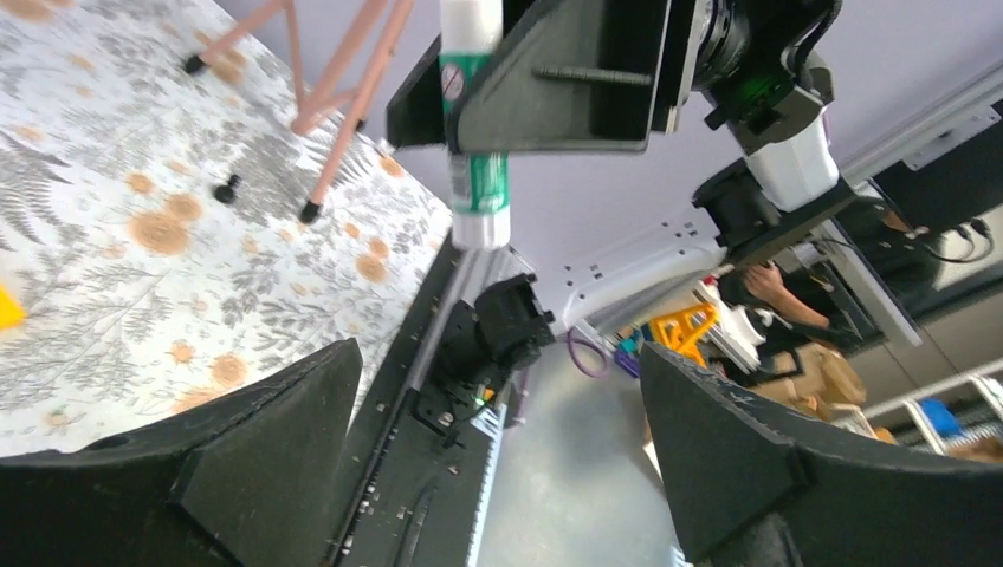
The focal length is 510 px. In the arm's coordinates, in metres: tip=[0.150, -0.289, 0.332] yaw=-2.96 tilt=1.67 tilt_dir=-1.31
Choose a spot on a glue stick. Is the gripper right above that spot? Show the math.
Glue stick: at (481, 180)
Going straight down, the gripper lands: below the image
Offset right in the image ≈ -0.026 m
Offset up in the image ≈ 0.039 m
Image right, in the arm's axes = (cos(yaw), sin(yaw)) = (cos(-2.96), sin(-2.96)) = (-0.984, -0.181)
Image up, in the arm's axes = (-sin(yaw), cos(yaw)) = (0.181, -0.984)
Move = offset right · image right + offset up · image up = -0.026 · (-0.984, -0.181) + 0.039 · (0.181, -0.984) = (0.033, -0.034) m
Goal = tip + move = (0.150, -0.289) + (0.033, -0.034) = (0.183, -0.323) m
Length of the move = √(0.033² + (-0.034)²) = 0.047 m
Lined up (within 0.02 m)? 0.047 ≥ 0.02, so no
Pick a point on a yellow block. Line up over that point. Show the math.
Yellow block: at (12, 313)
Going straight down, the gripper lands: below the image
Offset right in the image ≈ -0.158 m
Offset up in the image ≈ 0.137 m
Image right, in the arm's axes = (cos(yaw), sin(yaw)) = (cos(-2.96), sin(-2.96)) = (-0.984, -0.181)
Image up, in the arm's axes = (-sin(yaw), cos(yaw)) = (0.181, -0.984)
Move = offset right · image right + offset up · image up = -0.158 · (-0.984, -0.181) + 0.137 · (0.181, -0.984) = (0.180, -0.106) m
Goal = tip + move = (0.150, -0.289) + (0.180, -0.106) = (0.330, -0.395) m
Length of the move = √(0.180² + (-0.106)²) = 0.209 m
Already lined up (within 0.02 m)? 0.209 ≥ 0.02, so no
